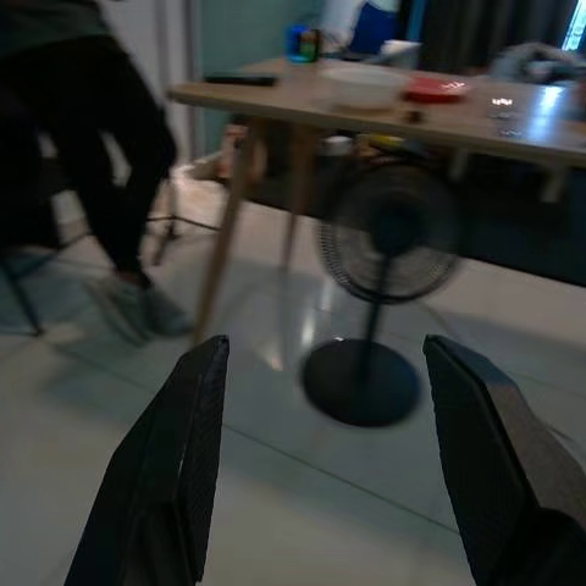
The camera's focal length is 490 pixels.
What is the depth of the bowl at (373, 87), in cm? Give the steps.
Actual size ≈ 12.1 cm
Edges: (331, 87), (403, 87)
Apparent size = 403 - 331 = 72 px
Depth = focal length · actual size / apparent size = 490 · 12.1 / 72 = 82.3 cm
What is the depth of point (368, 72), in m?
0.890
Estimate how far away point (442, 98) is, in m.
0.898
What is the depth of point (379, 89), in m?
0.812
